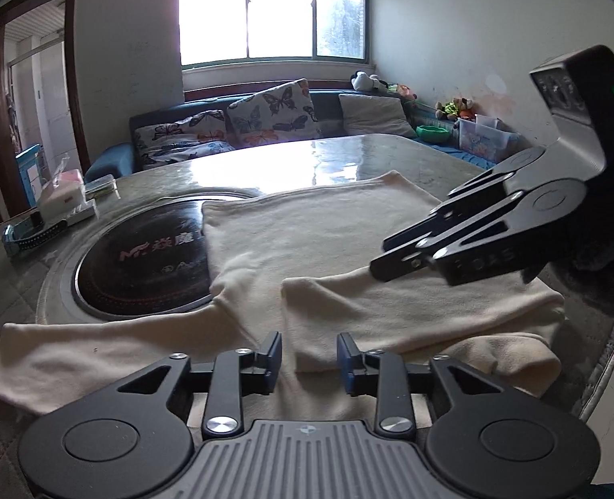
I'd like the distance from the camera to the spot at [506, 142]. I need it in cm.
about 158.3 cm
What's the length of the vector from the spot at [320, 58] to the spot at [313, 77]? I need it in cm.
about 28.7 cm
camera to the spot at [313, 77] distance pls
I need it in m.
about 2.657 m
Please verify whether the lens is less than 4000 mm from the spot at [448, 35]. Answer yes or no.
yes
